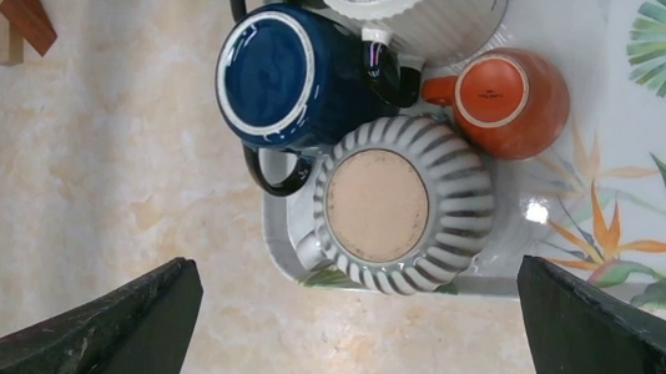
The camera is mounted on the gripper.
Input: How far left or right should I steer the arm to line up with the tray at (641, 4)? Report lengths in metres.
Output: Right 0.154 m
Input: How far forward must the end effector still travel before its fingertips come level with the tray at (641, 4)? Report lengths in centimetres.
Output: 19.0 cm
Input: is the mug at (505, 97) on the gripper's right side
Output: Yes
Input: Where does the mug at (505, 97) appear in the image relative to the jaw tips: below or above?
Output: Above
